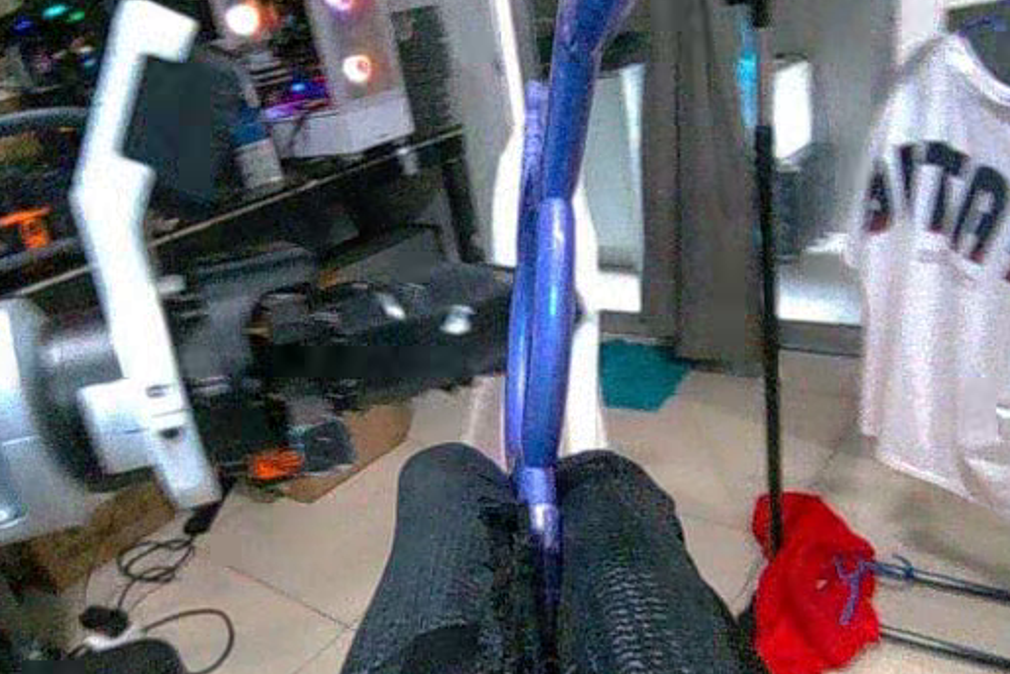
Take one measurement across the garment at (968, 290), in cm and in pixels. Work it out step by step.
Actual size: about 48.8 cm
Edges: (968, 48), (968, 498)
Size in the image = 498 - 48 = 450 px
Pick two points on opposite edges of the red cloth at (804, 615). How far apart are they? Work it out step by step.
Actual size: about 15.6 cm
Edges: (757, 618), (875, 612)
Size in the image = sqrt((875 - 757)^2 + (618 - 612)^2) = 118 px
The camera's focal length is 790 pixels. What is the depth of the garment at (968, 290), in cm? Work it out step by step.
Distance from the camera = focal length * actual size / size in the image = 790 * 48.8 / 450 = 85.7 cm
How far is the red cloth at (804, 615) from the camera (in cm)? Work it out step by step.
Distance from the camera = focal length * actual size / size in the image = 790 * 15.6 / 118 = 104.4 cm
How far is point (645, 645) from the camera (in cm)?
6.2
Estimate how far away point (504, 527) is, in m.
0.078
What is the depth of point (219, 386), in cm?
18.1
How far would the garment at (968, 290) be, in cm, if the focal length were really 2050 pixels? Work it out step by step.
Distance from the camera = focal length * actual size / size in the image = 2050 * 48.8 / 450 = 222.3 cm
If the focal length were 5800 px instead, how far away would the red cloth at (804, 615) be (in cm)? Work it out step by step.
Distance from the camera = focal length * actual size / size in the image = 5800 * 15.6 / 118 = 766.8 cm
